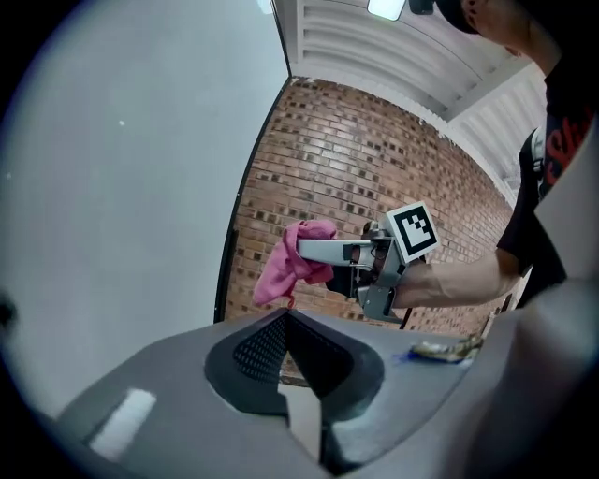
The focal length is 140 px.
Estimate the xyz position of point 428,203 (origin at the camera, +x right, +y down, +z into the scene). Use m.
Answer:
(0.917, -0.259, 0.825)

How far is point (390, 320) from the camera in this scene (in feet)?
0.56

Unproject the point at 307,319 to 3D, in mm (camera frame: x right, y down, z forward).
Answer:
(3, 56, 90)

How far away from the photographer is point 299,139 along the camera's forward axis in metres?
0.78

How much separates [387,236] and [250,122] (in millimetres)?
390

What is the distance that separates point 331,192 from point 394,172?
0.47 m

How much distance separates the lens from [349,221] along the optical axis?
831 mm

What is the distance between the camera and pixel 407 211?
0.16 m

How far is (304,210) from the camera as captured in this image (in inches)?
32.35

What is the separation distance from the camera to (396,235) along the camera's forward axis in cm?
15.6

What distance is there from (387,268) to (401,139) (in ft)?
3.79

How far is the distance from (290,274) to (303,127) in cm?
96.4

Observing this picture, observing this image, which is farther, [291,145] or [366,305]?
[291,145]

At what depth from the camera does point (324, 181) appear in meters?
0.81

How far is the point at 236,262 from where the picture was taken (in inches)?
32.79

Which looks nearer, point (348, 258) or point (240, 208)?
point (348, 258)

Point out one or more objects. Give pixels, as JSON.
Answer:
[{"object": "ceiling light", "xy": [385, 7]}]
